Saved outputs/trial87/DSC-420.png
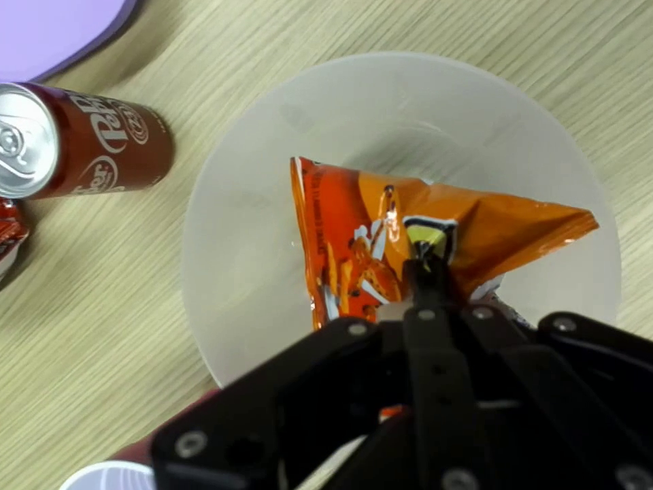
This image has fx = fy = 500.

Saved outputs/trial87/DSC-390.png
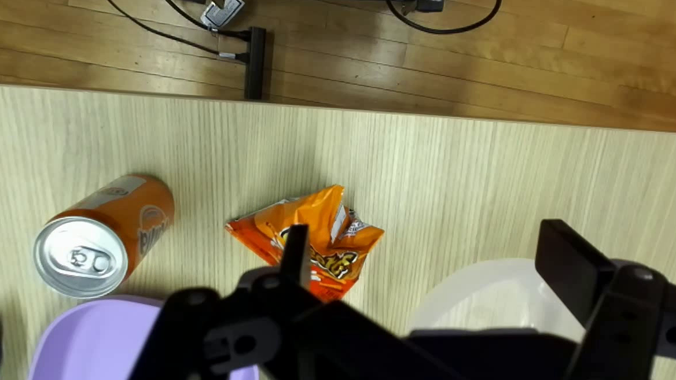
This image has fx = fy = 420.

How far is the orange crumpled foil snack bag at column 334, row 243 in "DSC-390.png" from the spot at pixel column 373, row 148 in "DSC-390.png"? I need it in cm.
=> Roughly 8.9 cm.
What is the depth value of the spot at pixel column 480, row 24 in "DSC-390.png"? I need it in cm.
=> Its depth is about 101.5 cm.
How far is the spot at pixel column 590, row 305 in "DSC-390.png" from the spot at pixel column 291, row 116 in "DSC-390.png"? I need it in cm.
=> About 27.1 cm, straight-line.
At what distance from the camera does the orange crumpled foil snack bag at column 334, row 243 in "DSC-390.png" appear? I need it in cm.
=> The camera is 34.2 cm from the orange crumpled foil snack bag at column 334, row 243 in "DSC-390.png".
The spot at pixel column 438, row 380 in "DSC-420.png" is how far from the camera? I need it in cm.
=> Roughly 9.0 cm from the viewpoint.
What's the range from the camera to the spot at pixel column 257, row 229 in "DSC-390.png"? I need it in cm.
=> About 33.8 cm from the camera.
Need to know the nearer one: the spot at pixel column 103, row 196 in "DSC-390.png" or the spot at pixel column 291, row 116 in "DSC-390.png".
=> Looks like the spot at pixel column 103, row 196 in "DSC-390.png".
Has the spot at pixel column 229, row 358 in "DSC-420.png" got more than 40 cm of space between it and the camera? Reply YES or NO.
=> NO
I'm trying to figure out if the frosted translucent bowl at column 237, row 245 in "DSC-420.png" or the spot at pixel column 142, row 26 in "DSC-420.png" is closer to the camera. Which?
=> Looks like the frosted translucent bowl at column 237, row 245 in "DSC-420.png".
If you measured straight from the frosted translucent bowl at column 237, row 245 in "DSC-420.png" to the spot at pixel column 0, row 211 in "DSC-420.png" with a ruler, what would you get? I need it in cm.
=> 18.8 cm or so.
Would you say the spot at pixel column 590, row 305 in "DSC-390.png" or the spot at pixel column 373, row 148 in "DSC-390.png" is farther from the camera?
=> The spot at pixel column 373, row 148 in "DSC-390.png" is deeper.
